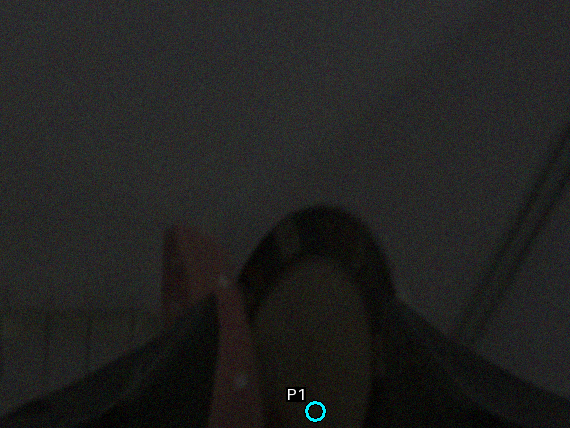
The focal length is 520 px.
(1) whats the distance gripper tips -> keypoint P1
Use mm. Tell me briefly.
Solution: approx 171 mm
